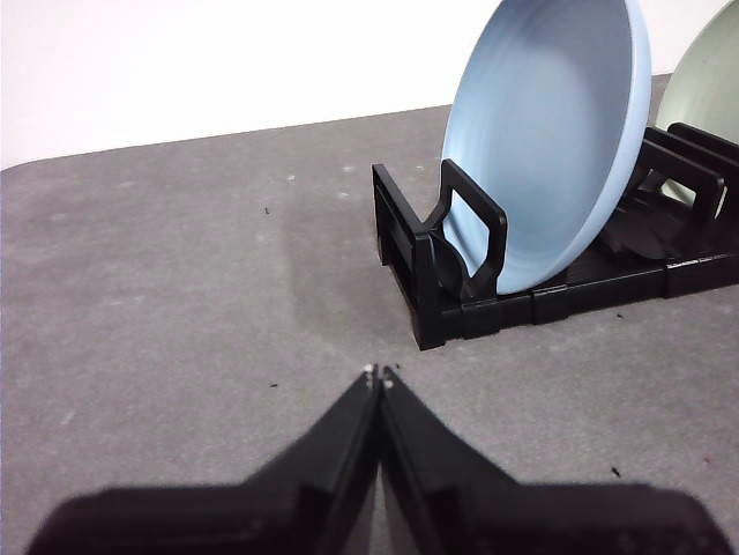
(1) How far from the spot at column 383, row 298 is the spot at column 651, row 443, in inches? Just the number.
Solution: 7.3
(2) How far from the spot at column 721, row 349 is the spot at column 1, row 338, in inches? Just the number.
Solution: 18.2
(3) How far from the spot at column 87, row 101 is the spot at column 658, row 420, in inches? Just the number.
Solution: 28.9
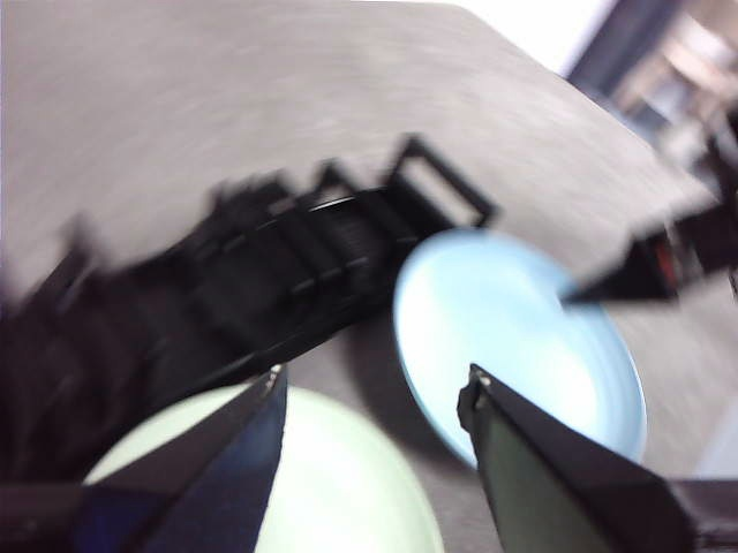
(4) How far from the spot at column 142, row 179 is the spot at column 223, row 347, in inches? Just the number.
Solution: 7.5
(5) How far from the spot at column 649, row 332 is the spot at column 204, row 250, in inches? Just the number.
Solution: 17.5
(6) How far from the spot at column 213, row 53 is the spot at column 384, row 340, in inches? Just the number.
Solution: 17.0
